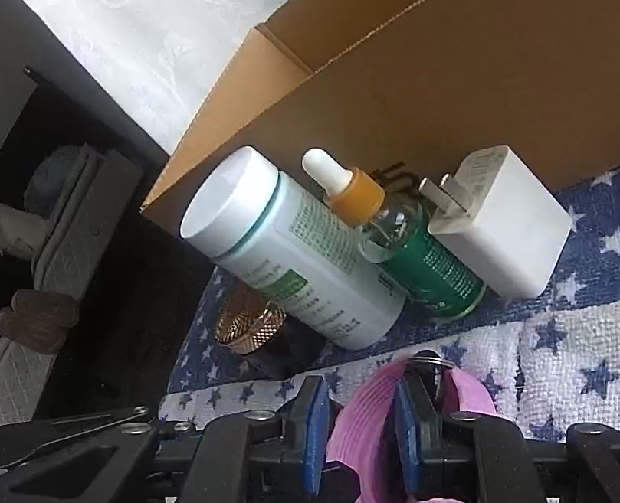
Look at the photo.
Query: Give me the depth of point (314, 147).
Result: 25.4 cm
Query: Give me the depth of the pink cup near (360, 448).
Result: 21.6 cm
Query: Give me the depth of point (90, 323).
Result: 207.5 cm
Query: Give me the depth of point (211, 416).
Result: 35.7 cm
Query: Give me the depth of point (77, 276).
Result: 202.9 cm
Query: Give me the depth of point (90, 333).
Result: 207.2 cm
